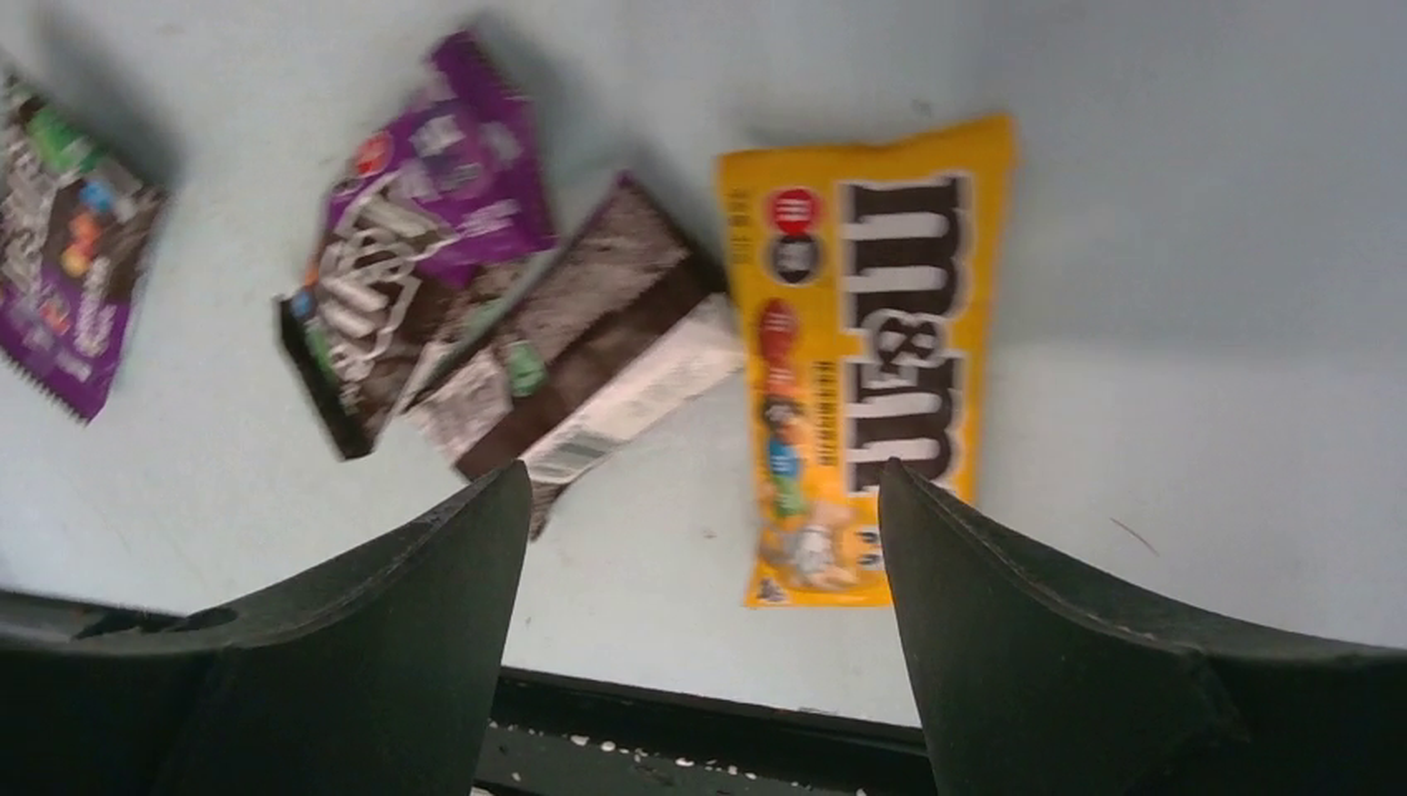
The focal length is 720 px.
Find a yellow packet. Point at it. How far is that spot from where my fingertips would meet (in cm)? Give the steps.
Where the fingertips would meet: at (701, 480), depth: about 14.9 cm
Yellow packet: at (861, 223), depth: about 15.7 cm
Ahead = object depth - fingertip depth = 15.7 - 14.9 = 0.8 cm
Right of the fingertips: about 3.5 cm
Down from the fingertips: about -5.6 cm
Distance = sqrt(ahead^2 + right^2 + down^2) = sqrt(0.8^2 + 3.5^2 + (-5.6)^2) = 6.7 cm
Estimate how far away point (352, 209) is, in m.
0.188
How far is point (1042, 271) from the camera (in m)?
0.165
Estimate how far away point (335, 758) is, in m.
0.071
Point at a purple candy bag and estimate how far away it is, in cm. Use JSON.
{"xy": [80, 211], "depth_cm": 23.9}
